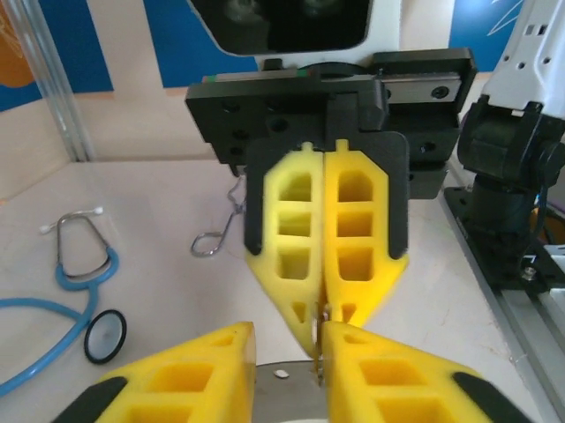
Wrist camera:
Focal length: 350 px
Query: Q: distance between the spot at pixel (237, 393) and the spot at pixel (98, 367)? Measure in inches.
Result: 11.1 in.
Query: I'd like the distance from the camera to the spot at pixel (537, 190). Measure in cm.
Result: 33.6 cm.
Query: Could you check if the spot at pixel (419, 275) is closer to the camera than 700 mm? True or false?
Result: True.
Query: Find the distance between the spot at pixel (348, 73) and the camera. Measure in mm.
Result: 124 mm.
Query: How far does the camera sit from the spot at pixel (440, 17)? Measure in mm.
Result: 571 mm.
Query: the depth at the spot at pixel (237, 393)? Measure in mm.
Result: 70 mm.
